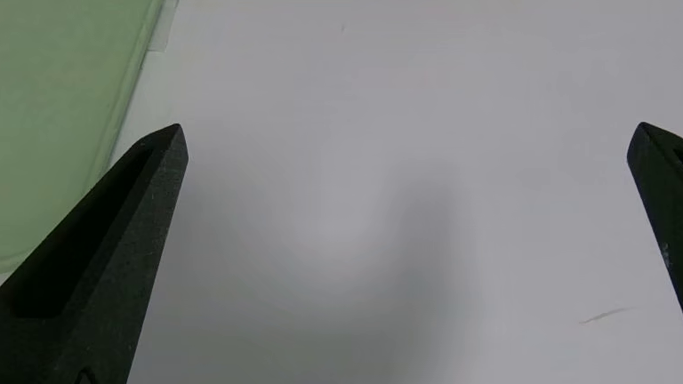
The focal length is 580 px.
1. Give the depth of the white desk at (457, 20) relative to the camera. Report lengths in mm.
272 millimeters
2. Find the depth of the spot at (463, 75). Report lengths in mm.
259 millimeters
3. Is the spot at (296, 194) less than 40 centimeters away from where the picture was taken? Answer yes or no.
yes
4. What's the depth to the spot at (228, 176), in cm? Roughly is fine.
23 centimeters
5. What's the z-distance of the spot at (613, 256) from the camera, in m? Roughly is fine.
0.23 meters
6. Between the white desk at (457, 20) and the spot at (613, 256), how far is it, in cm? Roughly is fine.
13 centimeters
